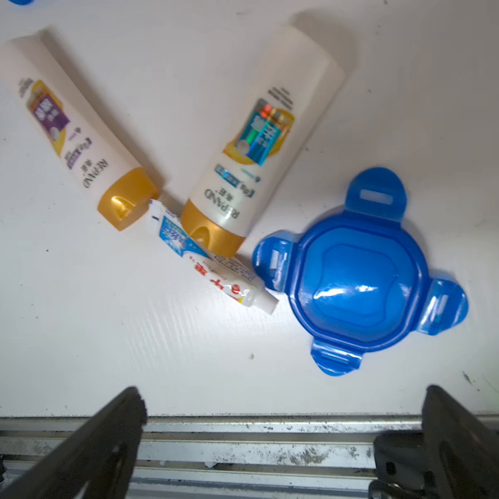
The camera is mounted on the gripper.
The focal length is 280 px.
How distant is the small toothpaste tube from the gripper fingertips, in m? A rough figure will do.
0.11
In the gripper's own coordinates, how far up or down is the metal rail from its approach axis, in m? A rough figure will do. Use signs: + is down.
+0.14
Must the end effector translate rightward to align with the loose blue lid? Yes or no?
Yes.
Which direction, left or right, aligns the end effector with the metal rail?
left
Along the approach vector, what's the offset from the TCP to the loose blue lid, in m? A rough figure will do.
0.09
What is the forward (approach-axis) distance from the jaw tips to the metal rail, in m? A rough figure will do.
0.07
